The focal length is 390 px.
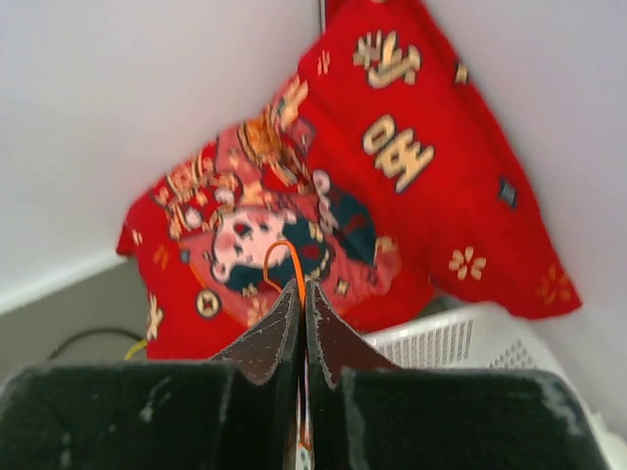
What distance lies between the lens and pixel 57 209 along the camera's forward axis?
1.982 ft

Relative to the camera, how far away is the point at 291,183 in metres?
0.527

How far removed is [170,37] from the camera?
1.690 feet

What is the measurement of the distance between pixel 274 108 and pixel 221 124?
0.427ft

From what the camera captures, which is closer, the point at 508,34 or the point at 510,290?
the point at 508,34

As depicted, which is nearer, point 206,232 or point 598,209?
point 598,209

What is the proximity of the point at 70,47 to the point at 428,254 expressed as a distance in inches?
19.95

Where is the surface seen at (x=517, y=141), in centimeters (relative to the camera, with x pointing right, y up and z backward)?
(21.6, 10.2, -40.3)

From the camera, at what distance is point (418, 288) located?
1.836 feet

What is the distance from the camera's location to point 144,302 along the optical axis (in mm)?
637

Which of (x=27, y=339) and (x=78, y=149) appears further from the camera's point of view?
(x=27, y=339)

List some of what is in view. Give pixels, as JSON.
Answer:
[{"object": "thin orange wire", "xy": [298, 275]}]

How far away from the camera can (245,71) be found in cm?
59.9

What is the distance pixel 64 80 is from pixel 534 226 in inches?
23.45

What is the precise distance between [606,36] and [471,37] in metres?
0.139

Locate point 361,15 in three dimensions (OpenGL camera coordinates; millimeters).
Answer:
(57, 262, -447)

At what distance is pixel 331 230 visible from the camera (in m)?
0.528

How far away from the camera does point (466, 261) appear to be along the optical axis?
42.4 centimetres
